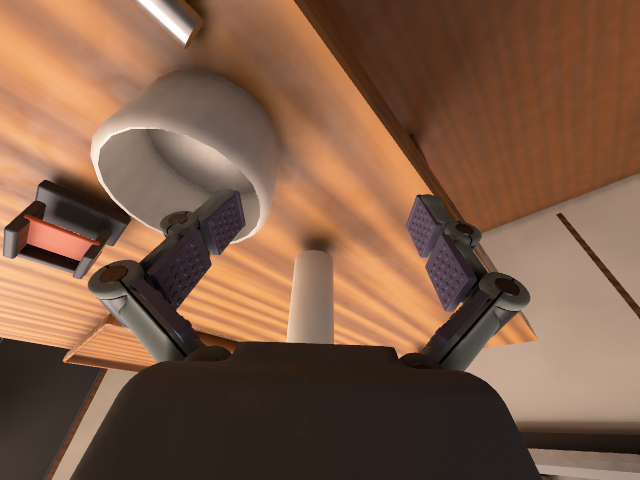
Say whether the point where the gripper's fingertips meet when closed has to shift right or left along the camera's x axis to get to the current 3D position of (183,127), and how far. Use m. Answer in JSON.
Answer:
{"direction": "left", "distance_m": 0.058}

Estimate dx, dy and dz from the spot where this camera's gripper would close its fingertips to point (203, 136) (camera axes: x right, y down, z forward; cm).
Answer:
(-5.1, -2.6, -3.2)

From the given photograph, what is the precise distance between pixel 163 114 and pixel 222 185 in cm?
9.4

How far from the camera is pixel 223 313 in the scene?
42.1 cm

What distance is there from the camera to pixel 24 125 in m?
0.16

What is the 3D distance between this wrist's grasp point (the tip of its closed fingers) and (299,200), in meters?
0.07

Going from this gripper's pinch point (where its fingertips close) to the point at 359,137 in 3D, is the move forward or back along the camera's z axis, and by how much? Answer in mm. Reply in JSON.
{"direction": "forward", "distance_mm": 24}

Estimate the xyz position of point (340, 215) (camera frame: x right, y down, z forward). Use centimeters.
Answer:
(1.9, -2.3, 22.2)

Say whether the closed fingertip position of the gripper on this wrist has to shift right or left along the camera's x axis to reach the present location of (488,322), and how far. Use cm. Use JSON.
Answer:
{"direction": "right", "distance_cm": 5.6}

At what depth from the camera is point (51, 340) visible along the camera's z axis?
591 mm

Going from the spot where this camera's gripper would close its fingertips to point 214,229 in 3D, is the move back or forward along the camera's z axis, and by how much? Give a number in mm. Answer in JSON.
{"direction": "back", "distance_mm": 28}

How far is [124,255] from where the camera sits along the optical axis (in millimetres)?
284

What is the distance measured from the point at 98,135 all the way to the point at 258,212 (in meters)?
0.09

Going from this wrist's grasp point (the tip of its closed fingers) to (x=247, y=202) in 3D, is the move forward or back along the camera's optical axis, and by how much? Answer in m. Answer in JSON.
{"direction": "forward", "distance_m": 0.054}

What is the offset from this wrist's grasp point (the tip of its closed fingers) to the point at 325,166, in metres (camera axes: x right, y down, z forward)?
(0.005, -0.036, 0.043)

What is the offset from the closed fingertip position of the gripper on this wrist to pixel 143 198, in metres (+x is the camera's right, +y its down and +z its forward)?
(-0.115, -0.008, 0.019)

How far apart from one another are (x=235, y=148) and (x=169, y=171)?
9.9 cm

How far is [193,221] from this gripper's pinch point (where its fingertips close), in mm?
65

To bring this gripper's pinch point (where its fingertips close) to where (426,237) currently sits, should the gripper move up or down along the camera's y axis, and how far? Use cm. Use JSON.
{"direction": "down", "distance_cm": 1.8}

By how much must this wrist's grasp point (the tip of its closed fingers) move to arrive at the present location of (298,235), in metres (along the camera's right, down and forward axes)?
(-0.021, 0.015, 0.108)
